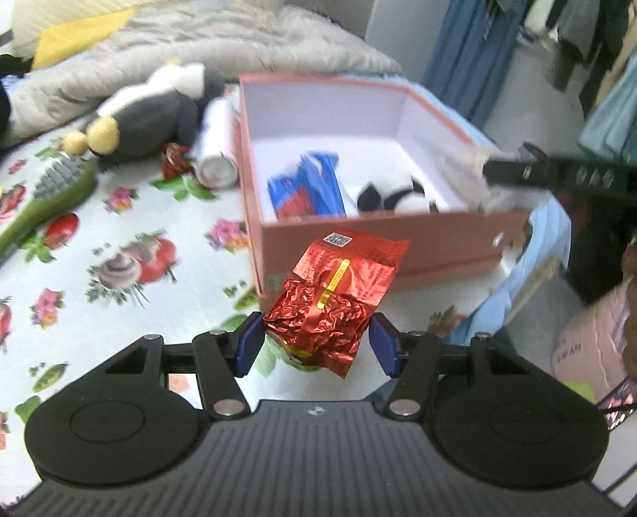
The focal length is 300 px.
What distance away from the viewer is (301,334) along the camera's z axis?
0.442 ft

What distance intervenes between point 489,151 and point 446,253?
140mm

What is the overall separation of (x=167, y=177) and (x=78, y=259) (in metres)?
0.181

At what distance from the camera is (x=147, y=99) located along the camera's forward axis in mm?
336

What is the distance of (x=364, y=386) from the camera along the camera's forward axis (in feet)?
0.844

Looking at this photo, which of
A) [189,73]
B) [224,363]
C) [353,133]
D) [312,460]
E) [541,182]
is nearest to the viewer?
[312,460]

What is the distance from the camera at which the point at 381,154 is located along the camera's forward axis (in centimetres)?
51.4

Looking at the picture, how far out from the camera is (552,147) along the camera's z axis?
5.069 feet

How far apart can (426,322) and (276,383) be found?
174 mm

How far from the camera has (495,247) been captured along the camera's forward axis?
31.7 cm

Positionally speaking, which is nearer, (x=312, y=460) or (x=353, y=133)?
(x=312, y=460)

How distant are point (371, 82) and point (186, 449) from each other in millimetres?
547

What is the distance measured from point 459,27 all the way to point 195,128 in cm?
234.7

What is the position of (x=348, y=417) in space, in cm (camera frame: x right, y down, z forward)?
(0.7, 3.6, 5.7)

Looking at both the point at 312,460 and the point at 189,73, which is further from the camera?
the point at 189,73

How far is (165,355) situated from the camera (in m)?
0.086

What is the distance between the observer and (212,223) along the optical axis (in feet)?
1.163

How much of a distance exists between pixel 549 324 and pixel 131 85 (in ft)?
5.679

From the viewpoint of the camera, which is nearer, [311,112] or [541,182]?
[541,182]

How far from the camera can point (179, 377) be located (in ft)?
0.755

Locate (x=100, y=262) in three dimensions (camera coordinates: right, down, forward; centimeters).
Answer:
(-26.0, 1.5, 28.7)

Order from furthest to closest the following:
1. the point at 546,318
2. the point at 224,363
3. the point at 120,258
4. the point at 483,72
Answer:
the point at 483,72, the point at 546,318, the point at 120,258, the point at 224,363

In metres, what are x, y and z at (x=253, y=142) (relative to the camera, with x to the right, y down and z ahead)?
(-0.111, -0.185, 0.480)
